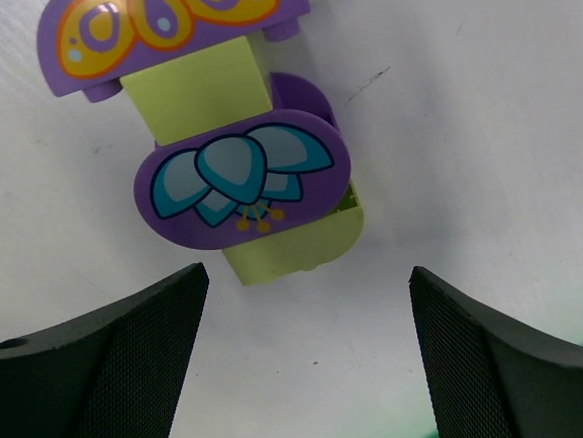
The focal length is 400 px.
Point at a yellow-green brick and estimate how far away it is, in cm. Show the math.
Location: (205, 90)
Endpoints: (140, 112), (262, 72)
Size in the image = sqrt((262 - 140)^2 + (112 - 72)^2) = 128 px
True size ≈ 3.1 cm
Depth = focal length * true size / size in the image = 400 * 3.1 / 128 = 9.7 cm
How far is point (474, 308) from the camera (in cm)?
10.2
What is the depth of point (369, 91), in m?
0.13
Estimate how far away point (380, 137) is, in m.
0.14
